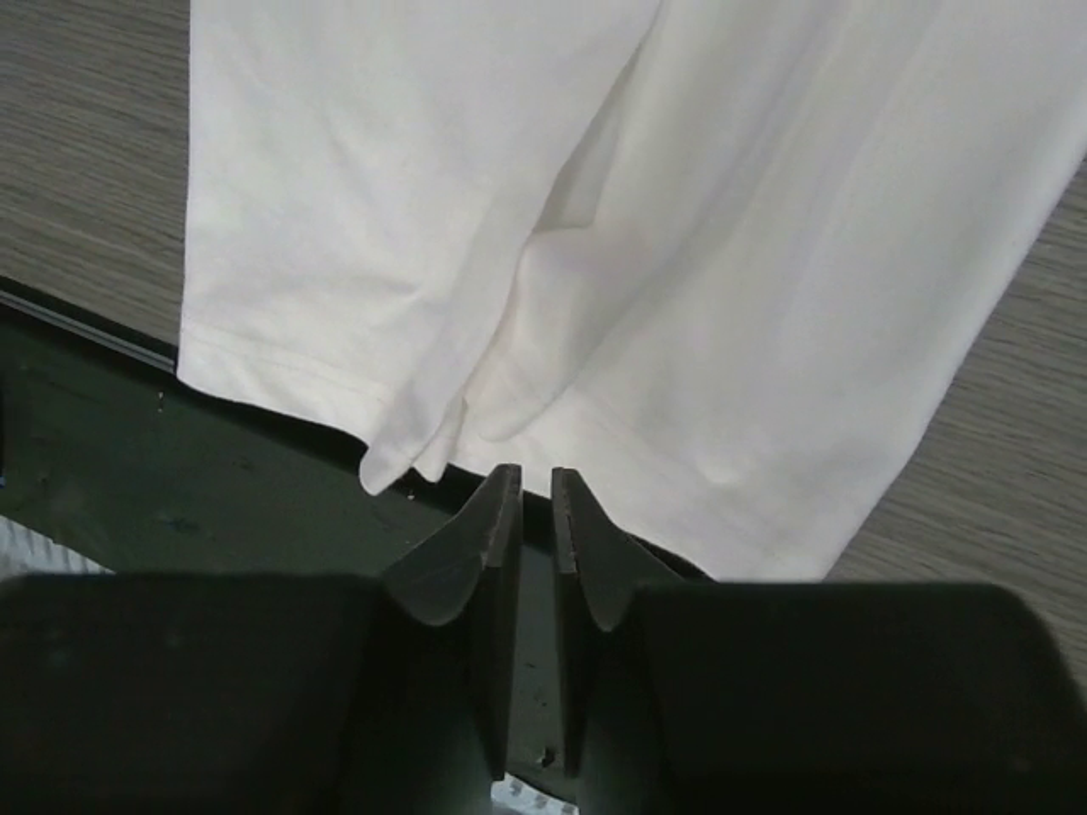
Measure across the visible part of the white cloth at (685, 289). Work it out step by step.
Physical span ≈ 23.5 cm
Edges: (185, 289), (1002, 289)
Apparent span = 1002 - 185 = 817 px
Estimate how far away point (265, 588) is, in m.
0.035
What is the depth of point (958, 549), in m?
0.174
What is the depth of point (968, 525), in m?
0.171
